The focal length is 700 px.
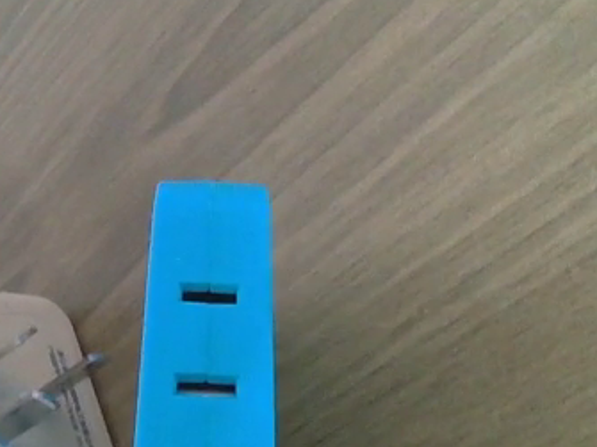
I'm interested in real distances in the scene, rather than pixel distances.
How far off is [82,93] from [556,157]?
0.114 metres

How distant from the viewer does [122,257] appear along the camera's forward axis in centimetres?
16.2

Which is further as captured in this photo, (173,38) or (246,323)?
(173,38)

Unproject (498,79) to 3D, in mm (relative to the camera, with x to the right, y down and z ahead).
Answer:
(34, -24, 129)

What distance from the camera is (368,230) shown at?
0.135 meters

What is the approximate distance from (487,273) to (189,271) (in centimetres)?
5.7

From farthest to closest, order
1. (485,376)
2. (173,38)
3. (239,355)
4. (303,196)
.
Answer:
(173,38), (303,196), (485,376), (239,355)

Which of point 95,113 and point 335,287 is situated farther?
point 95,113

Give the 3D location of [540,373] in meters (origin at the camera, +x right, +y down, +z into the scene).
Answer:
(0.039, 0.024, 0.116)

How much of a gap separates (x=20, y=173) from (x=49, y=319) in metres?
0.049

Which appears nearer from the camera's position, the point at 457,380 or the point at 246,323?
the point at 246,323

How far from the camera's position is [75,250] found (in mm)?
170

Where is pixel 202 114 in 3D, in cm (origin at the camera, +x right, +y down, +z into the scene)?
(-2.2, -2.4, 15.8)

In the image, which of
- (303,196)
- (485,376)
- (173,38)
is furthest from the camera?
(173,38)

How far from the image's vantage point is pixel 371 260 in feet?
0.437

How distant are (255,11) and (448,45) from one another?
0.044 meters

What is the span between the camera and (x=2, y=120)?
0.628 feet

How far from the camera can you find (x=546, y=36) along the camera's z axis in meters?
0.126

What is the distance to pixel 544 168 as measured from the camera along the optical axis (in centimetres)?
12.2

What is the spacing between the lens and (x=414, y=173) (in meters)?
0.132

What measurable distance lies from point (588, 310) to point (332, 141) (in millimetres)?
55

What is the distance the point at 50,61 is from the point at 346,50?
8.6cm

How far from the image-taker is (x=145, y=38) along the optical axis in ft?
0.557
